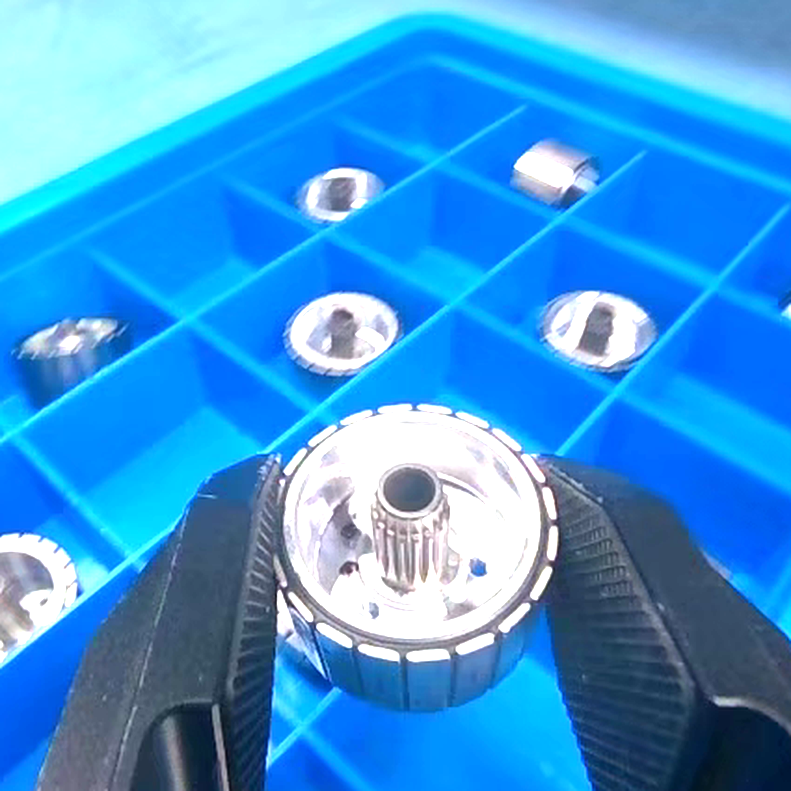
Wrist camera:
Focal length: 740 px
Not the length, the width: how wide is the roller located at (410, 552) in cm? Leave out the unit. 3.1
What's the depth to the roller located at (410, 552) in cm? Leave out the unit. 8.4
